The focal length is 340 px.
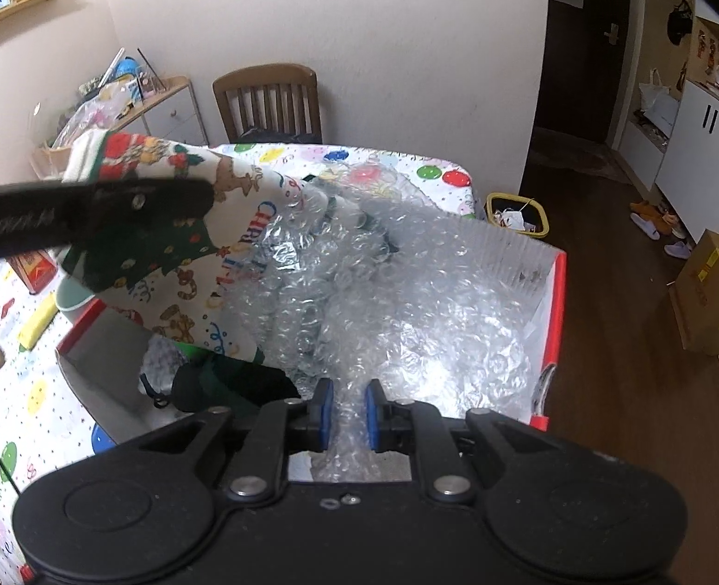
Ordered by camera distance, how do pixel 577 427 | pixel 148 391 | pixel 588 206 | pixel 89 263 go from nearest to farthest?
pixel 89 263
pixel 148 391
pixel 577 427
pixel 588 206

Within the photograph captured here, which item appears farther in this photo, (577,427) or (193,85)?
(193,85)

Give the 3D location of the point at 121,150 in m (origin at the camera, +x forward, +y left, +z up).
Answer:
(0.112, 0.100, 0.062)

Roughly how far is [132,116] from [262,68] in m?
0.48

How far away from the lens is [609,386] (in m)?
0.96

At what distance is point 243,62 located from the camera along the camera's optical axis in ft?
3.34

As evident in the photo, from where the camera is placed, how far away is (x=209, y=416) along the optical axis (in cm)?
8.1

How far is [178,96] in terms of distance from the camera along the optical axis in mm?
1042

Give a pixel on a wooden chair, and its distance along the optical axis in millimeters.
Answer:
(269, 103), 1133 millimeters

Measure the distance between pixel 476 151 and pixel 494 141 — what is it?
0.260 ft

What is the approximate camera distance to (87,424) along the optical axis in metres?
0.24

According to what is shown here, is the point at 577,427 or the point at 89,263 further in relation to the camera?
the point at 577,427

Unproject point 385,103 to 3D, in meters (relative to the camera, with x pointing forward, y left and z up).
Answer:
(1.078, -0.093, 0.662)

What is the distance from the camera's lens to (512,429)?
0.08 meters

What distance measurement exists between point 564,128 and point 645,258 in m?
1.42

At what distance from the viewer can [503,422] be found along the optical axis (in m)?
0.08

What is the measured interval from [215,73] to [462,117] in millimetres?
941

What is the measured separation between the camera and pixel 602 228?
4.986ft
